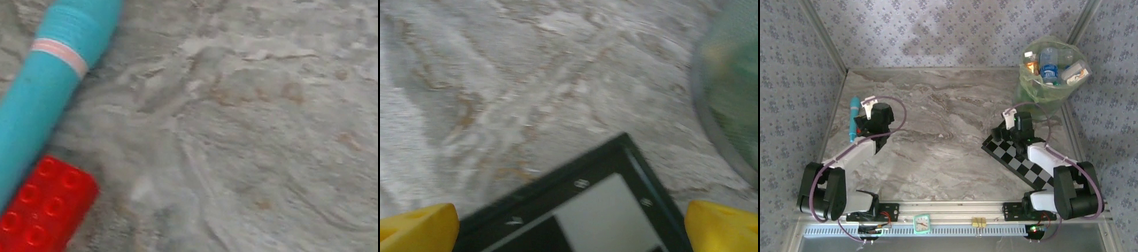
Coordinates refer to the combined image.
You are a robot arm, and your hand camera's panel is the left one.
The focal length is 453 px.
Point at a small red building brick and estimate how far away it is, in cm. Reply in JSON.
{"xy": [36, 224], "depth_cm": 22.3}
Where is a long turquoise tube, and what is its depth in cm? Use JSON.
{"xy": [25, 136], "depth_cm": 24.4}
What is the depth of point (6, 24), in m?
0.340
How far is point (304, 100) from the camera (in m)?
0.272
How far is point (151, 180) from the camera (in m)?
0.252
